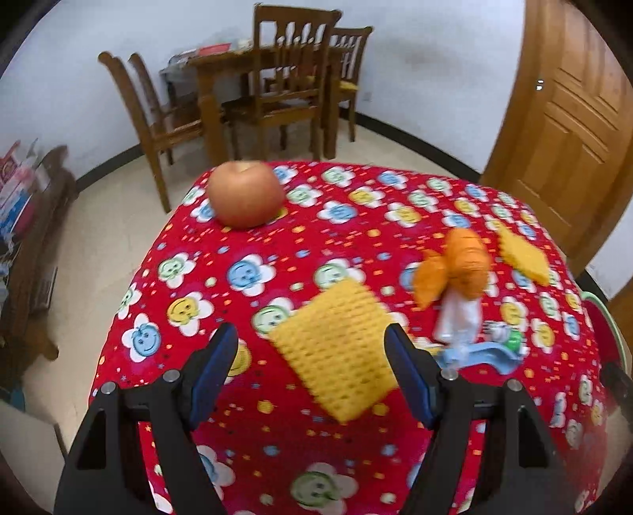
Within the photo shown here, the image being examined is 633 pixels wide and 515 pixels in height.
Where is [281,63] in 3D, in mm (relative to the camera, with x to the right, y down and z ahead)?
(-130, -809, 741)

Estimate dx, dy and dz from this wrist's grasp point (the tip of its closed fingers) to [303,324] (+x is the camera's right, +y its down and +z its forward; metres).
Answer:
(-0.006, 0.004, 0.020)

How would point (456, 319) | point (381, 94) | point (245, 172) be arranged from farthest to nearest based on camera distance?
1. point (381, 94)
2. point (245, 172)
3. point (456, 319)

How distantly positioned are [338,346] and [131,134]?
2419mm

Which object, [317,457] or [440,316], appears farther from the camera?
[440,316]

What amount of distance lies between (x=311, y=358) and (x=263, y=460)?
74 millimetres

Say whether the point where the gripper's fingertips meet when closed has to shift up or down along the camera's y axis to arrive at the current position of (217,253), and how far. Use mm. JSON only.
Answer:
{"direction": "up", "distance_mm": 43}

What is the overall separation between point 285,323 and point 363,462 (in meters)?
0.106

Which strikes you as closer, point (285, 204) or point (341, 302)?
point (341, 302)

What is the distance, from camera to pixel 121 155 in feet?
4.977

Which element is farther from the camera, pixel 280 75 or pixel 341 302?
pixel 280 75

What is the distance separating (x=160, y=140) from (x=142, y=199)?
1.861 ft

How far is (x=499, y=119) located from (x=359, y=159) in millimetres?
994

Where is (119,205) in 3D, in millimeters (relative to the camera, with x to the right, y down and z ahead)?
(-1292, -376, 1202)

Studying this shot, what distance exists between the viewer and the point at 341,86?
48.12 inches

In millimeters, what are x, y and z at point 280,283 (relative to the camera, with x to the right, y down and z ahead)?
(-26, 16, 192)

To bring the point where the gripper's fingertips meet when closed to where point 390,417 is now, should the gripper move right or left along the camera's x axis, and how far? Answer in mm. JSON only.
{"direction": "right", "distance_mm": 50}

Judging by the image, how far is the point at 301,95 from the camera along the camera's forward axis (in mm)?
927

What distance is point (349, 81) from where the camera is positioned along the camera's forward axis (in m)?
1.297

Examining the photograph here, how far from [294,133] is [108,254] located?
155.6 cm

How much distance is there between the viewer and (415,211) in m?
0.257

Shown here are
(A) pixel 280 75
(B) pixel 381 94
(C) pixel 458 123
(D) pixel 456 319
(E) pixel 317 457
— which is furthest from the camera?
(B) pixel 381 94

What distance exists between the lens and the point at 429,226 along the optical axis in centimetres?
24.1

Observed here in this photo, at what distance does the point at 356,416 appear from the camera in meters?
0.129

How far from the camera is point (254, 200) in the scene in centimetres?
21.2

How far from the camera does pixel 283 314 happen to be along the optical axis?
0.571 feet

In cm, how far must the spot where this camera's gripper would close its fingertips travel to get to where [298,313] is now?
2.7
